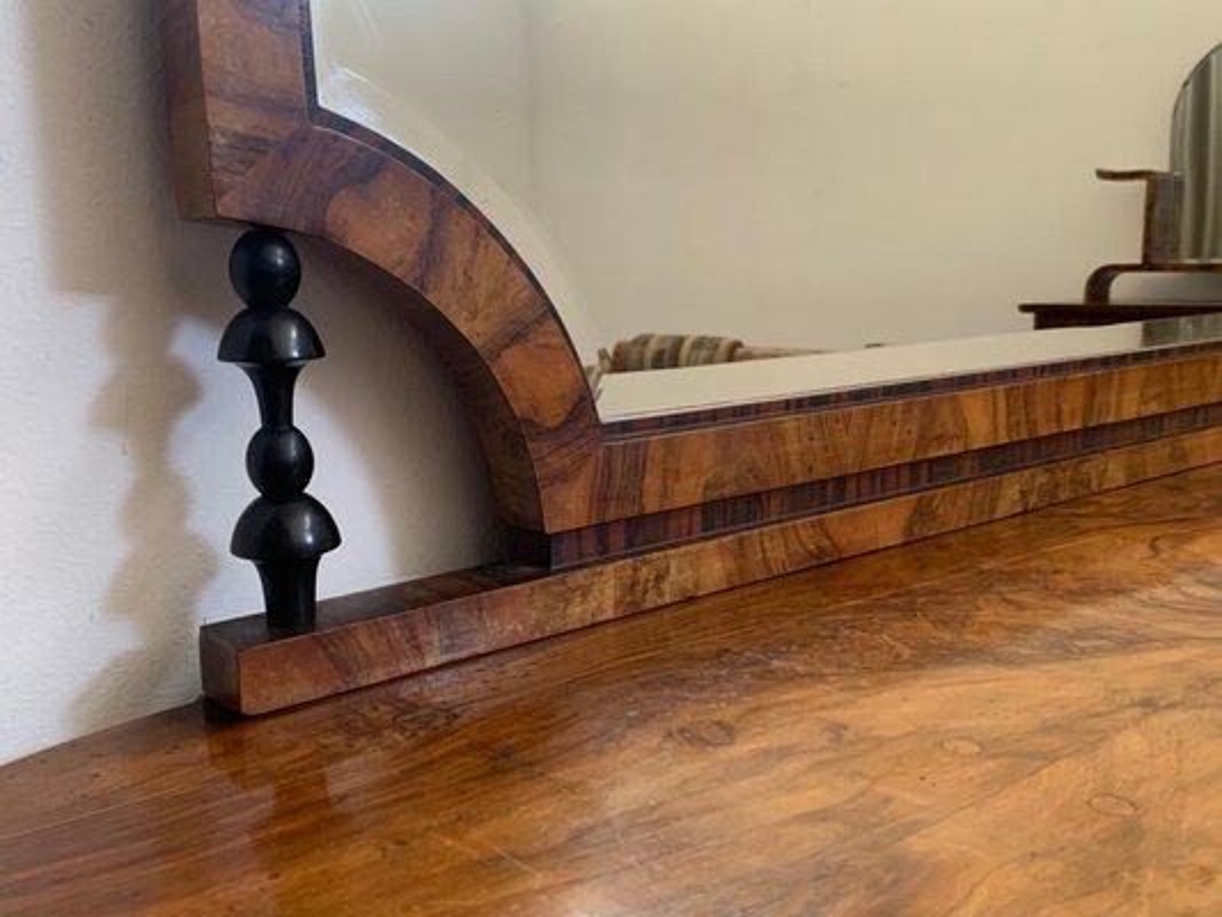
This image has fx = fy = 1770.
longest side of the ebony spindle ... 16.5 centimeters
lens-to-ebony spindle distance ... 73.9 centimeters
